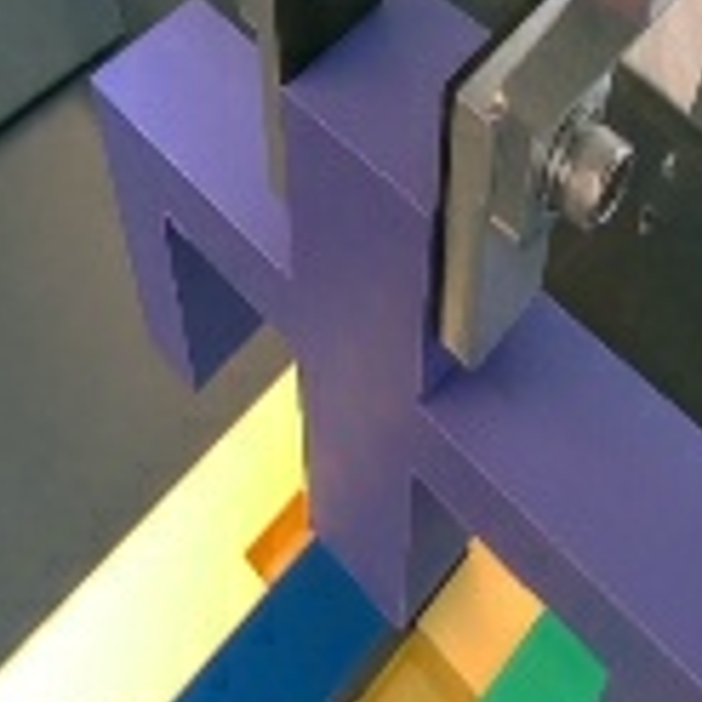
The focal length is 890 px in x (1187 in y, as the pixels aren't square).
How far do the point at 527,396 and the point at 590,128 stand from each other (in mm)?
47

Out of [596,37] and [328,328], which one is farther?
[328,328]

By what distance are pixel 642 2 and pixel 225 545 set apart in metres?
0.269

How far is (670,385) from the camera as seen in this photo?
0.371m

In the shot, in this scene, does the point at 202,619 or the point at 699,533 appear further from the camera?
the point at 202,619

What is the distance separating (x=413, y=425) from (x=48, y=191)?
391mm

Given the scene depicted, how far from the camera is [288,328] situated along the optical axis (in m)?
0.174

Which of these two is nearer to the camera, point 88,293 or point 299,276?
point 299,276

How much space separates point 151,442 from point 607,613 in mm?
322

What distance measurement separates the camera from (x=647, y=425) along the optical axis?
15.2cm

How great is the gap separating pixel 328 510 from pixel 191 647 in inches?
5.99

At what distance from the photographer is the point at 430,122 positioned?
13.9 cm

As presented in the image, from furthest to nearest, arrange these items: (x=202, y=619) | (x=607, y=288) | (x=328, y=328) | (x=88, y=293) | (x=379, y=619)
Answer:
(x=88, y=293)
(x=607, y=288)
(x=202, y=619)
(x=379, y=619)
(x=328, y=328)

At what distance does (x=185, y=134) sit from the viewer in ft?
0.608

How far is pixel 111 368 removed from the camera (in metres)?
0.447

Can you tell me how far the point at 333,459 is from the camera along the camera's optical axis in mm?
186

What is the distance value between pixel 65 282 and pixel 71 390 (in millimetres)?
53

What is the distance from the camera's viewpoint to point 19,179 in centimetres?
50.0

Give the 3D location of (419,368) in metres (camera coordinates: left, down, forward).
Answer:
(-0.011, 0.002, 0.147)

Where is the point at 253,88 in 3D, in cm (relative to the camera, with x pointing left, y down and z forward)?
(2.1, -4.2, 19.3)

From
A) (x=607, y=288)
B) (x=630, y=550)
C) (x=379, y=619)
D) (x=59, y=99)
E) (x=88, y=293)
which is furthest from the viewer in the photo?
(x=59, y=99)

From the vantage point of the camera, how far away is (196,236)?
187 millimetres

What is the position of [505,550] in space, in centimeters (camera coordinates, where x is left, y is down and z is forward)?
(-2.7, 2.6, 15.2)
